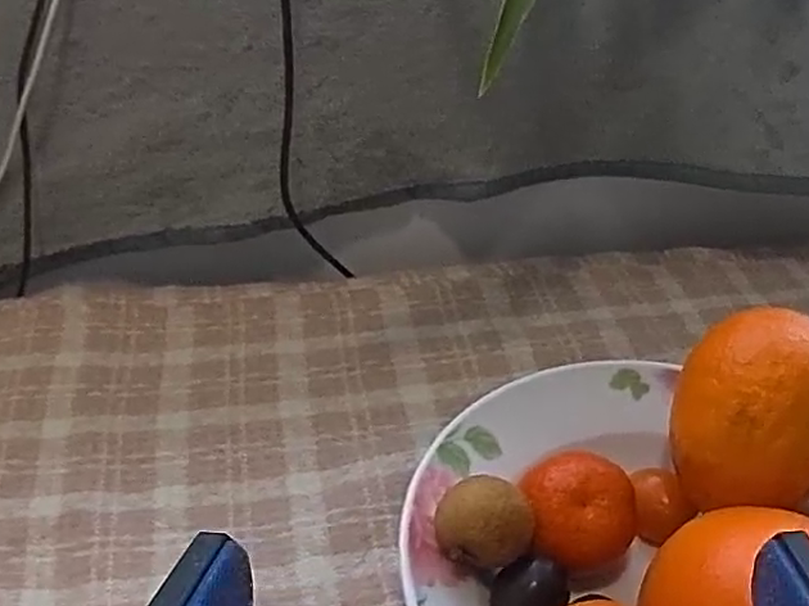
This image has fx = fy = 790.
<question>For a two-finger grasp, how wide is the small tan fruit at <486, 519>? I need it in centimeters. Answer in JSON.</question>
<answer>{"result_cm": 2.9}</answer>
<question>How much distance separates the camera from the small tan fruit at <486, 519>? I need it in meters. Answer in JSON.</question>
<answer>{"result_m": 0.224}</answer>
